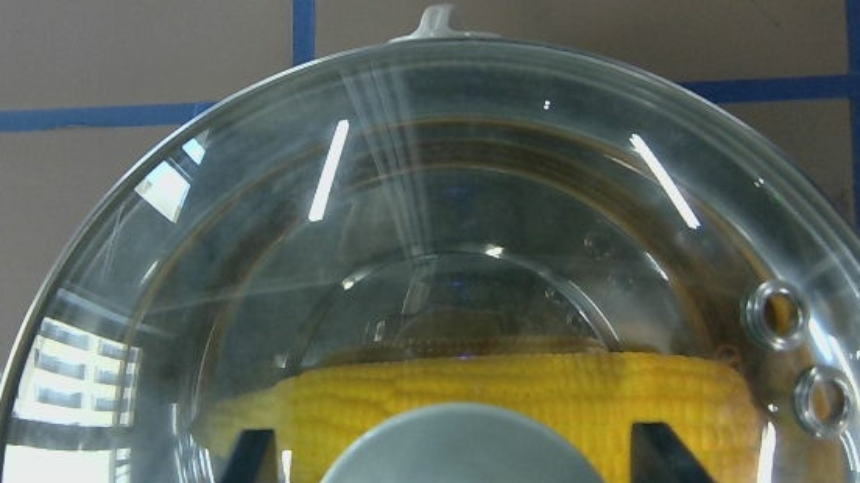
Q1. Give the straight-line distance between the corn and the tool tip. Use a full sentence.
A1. The Euclidean distance from the gripper fingertips to the corn is 73 mm.

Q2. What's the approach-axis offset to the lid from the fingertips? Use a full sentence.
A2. In the pointing direction, the distance still to close between the jaws and the lid is 88 mm.

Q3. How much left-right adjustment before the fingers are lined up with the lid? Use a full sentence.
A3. Laterally, the lid lies away from the gripper tips by 14 mm to the left.

